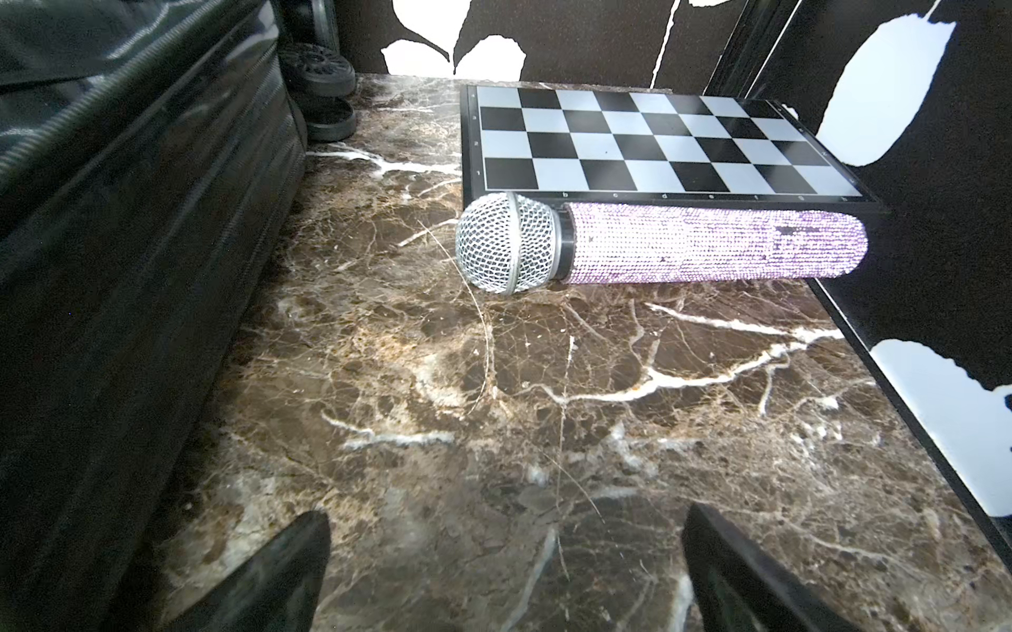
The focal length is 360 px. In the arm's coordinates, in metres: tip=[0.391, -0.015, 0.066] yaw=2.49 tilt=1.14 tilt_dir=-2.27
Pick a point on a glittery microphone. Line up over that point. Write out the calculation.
Glittery microphone: pixel (657, 243)
Where the gripper would land: (490, 554)
Error right in the image ≈ 0.083 m
Error up in the image ≈ 0.127 m
Image right, in the arm's axes = (cos(yaw), sin(yaw)) = (cos(2.49), sin(2.49)) = (-0.795, 0.606)
Image up, in the arm's axes = (-sin(yaw), cos(yaw)) = (-0.606, -0.795)
Move = error right × image right + error up × image up = 0.083 × (-0.795, 0.606) + 0.127 × (-0.606, -0.795) = (-0.143, -0.051) m
Target = tip + move = (0.391, -0.015) + (-0.143, -0.051) = (0.248, -0.066) m
Distance to move = √((-0.143)² + (-0.051)²) = 0.152 m
Lined up to begin with (within 0.02 m)? 0.152 ≥ 0.02, so no
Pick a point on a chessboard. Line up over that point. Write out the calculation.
Chessboard: pixel (646, 142)
Where the gripper would land: (490, 554)
Error right in the image ≈ 0.104 m
Error up in the image ≈ 0.233 m
Image right, in the arm's axes = (cos(yaw), sin(yaw)) = (cos(2.49), sin(2.49)) = (-0.795, 0.606)
Image up, in the arm's axes = (-sin(yaw), cos(yaw)) = (-0.606, -0.795)
Move = error right × image right + error up × image up = 0.104 × (-0.795, 0.606) + 0.233 × (-0.606, -0.795) = (-0.224, -0.122) m
Target = tip + move = (0.391, -0.015) + (-0.224, -0.122) = (0.167, -0.137) m
Distance to move = √((-0.224)² + (-0.122)²) = 0.255 m
Lined up to begin with (within 0.02 m)? 0.255 ≥ 0.02, so no
